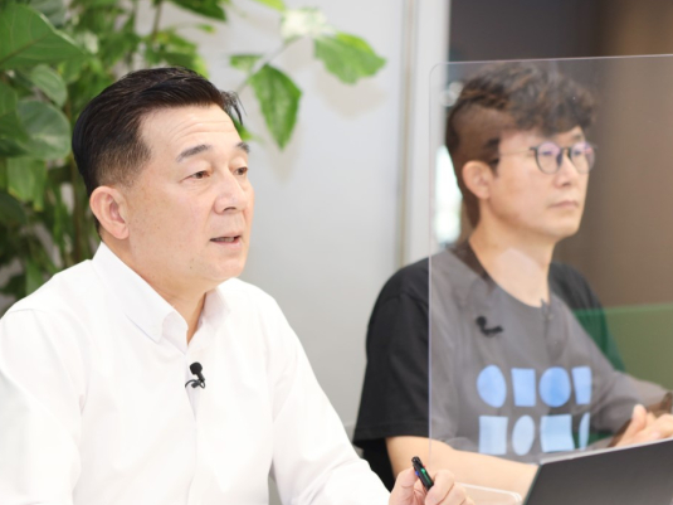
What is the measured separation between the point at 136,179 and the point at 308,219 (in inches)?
77.9

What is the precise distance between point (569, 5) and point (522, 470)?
1.95 meters

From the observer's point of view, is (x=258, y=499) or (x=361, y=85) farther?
(x=361, y=85)

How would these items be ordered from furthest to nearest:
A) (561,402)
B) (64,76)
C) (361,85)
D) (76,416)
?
(361,85) > (64,76) > (561,402) > (76,416)

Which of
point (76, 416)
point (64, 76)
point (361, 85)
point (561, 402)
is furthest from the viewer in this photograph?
point (361, 85)

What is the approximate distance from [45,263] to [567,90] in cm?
168

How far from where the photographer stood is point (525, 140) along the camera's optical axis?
1.75 metres

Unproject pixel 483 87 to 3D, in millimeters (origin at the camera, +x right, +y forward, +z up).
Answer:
(278, 1742, 311)

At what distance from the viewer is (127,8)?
3.51 metres

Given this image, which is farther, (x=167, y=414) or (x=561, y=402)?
(x=561, y=402)

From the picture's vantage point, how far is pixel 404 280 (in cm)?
203

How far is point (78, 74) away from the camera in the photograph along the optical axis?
2.47 m

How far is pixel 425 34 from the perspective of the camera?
3.35 meters

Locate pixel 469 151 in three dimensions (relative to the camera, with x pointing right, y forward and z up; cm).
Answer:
(26, 178, 19)

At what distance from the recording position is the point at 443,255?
1780 mm

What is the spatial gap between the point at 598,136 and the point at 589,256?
0.75 ft

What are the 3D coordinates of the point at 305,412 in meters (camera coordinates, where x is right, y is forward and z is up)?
(-0.06, 1.64, -0.28)

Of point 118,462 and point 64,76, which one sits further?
point 64,76

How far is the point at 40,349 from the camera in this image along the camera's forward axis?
4.40ft

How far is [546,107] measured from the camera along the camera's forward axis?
1.72m

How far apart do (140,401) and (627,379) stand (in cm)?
90

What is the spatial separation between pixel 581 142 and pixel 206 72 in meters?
1.80

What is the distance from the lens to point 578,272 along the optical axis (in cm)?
177
